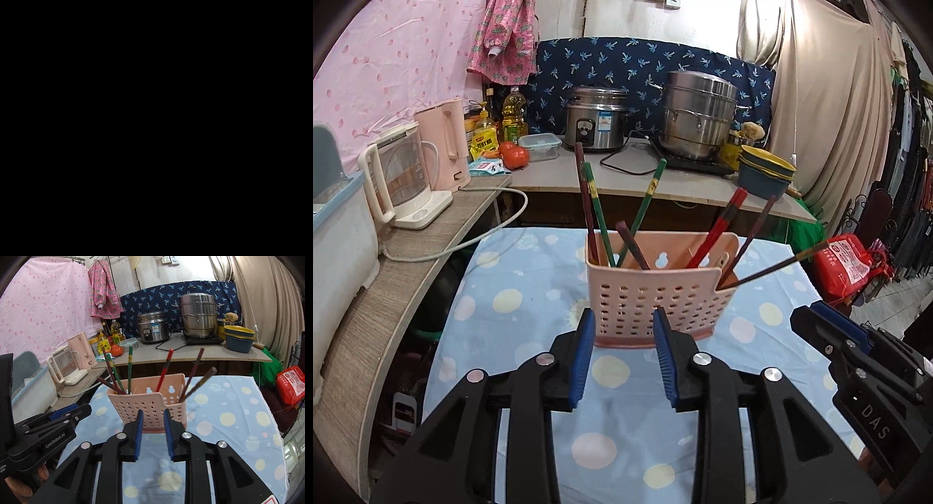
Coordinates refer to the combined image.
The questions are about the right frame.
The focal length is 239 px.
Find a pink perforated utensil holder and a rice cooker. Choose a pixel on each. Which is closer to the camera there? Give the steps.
Pink perforated utensil holder: at (654, 299), depth ≈ 24.7 cm
Rice cooker: at (596, 120), depth ≈ 76.1 cm
Compare the depths: 24.7 < 76.1
Closer to the camera: pink perforated utensil holder
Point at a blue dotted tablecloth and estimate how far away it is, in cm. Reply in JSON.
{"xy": [515, 295], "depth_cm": 35.6}
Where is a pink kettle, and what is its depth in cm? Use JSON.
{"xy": [445, 143], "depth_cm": 41.2}
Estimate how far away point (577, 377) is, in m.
0.072
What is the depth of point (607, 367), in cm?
28.0
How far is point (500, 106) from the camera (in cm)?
90.9
